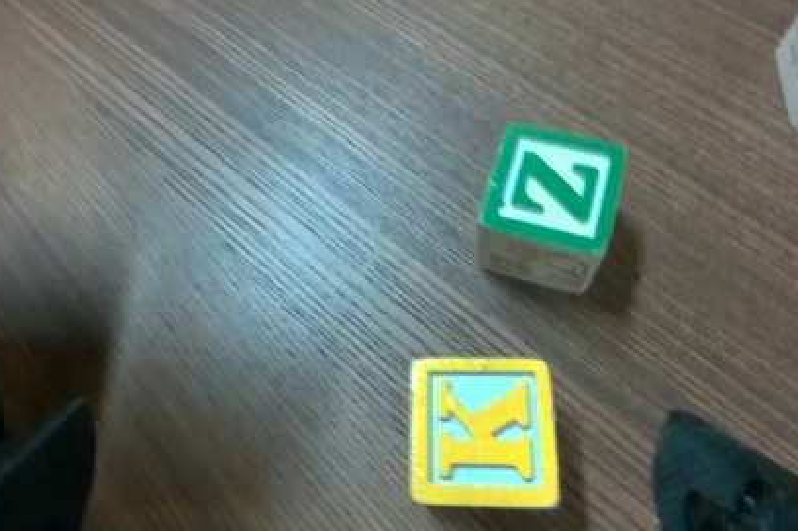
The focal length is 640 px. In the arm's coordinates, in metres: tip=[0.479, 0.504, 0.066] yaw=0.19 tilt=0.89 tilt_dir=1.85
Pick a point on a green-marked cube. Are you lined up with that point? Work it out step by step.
Green-marked cube: at (551, 196)
Where the gripper would land if lowered vertically: (398, 464)
Gap right in the picture ~ 0.038 m
Gap up in the picture ~ 0.062 m
Picture right, in the arm's axes = (cos(yaw), sin(yaw)) = (cos(0.19), sin(0.19)) = (0.982, 0.189)
Picture up, in the arm's axes = (-sin(yaw), cos(yaw)) = (-0.189, 0.982)
Move = gap right * picture right + gap up * picture up = 0.038 * (0.982, 0.189) + 0.062 * (-0.189, 0.982) = (0.026, 0.068) m
New position = tip + move = (0.479, 0.504) + (0.026, 0.068) = (0.505, 0.572) m
Length of the move = sqrt(0.026**2 + 0.068**2) = 0.073 m
Lined up (within 0.02 m)? 0.073 >= 0.02, so no
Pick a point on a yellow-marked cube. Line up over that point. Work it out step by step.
Yellow-marked cube: at (483, 398)
Where the gripper would land if lowered vertically: (398, 464)
Gap right in the picture ~ 0.019 m
Gap up in the picture ~ 0.014 m
Picture right, in the arm's axes = (cos(yaw), sin(yaw)) = (cos(0.19), sin(0.19)) = (0.982, 0.189)
Picture up, in the arm's axes = (-sin(yaw), cos(yaw)) = (-0.189, 0.982)
Move = gap right * picture right + gap up * picture up = 0.019 * (0.982, 0.189) + 0.014 * (-0.189, 0.982) = (0.016, 0.017) m
New position = tip + move = (0.479, 0.504) + (0.016, 0.017) = (0.495, 0.521) m
Length of the move = sqrt(0.016**2 + 0.017**2) = 0.023 m
Already lined up (within 0.02 m)? 0.023 >= 0.02, so no
